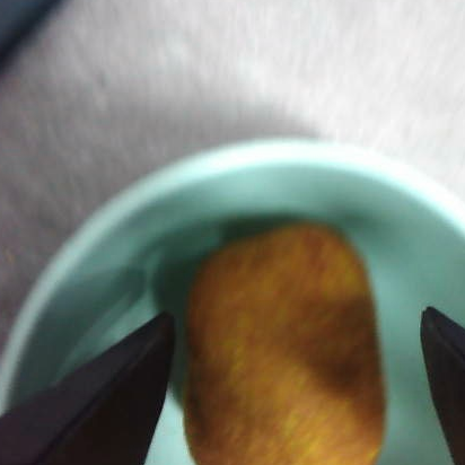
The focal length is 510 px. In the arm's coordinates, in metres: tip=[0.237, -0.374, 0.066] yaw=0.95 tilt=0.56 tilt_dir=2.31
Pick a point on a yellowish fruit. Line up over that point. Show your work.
Yellowish fruit: at (286, 349)
Going straight down, the gripper lands at: (303, 324)
Error right in the picture ~ -0.005 m
Error up in the picture ~ -0.005 m
Picture right, in the arm's axes = (cos(yaw), sin(yaw)) = (cos(0.95), sin(0.95)) = (0.582, 0.813)
Picture up, in the arm's axes = (-sin(yaw), cos(yaw)) = (-0.813, 0.582)
Move = error right * picture right + error up * picture up = -0.005 * (0.582, 0.813) + (-0.005) * (-0.813, 0.582) = (0.001, -0.007) m
Goal = tip + move = (0.237, -0.374) + (0.001, -0.007) = (0.238, -0.381) m
Length of the move = sqrt(0.001**2 + (-0.007)**2) = 0.007 m
Lined up before moving (within 0.02 m)? 0.007 < 0.02, so yes
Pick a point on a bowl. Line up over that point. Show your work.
Bowl: at (461, 257)
Going straight down, the gripper lands at: (303, 324)
Error right in the picture ~ 0.038 m
Error up in the picture ~ 0.016 m
Picture right, in the arm's axes = (cos(yaw), sin(yaw)) = (cos(0.95), sin(0.95)) = (0.582, 0.813)
Picture up, in the arm's axes = (-sin(yaw), cos(yaw)) = (-0.813, 0.582)
Move = error right * picture right + error up * picture up = 0.038 * (0.582, 0.813) + 0.016 * (-0.813, 0.582) = (0.009, 0.040) m
Goal = tip + move = (0.237, -0.374) + (0.009, 0.040) = (0.246, -0.334) m
Length of the move = sqrt(0.009**2 + 0.040**2) = 0.041 m
Lined up before moving (within 0.02 m)? 0.041 >= 0.02, so no
